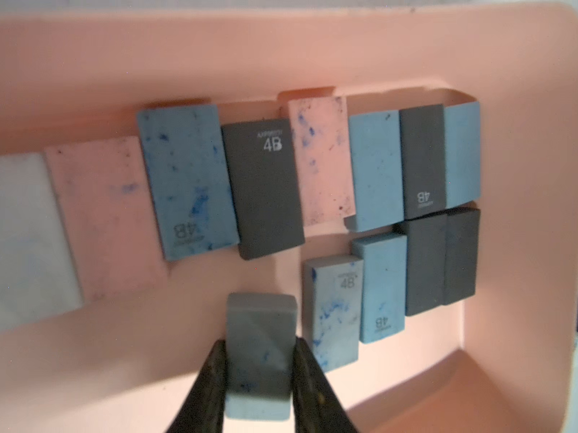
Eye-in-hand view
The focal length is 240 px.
- Please tell me how long the pink eraser at 97,170 is.
- ~4.4 centimetres
- Can you tell how far the pink eraser at 97,170 is from the camera?
- ~7.1 centimetres
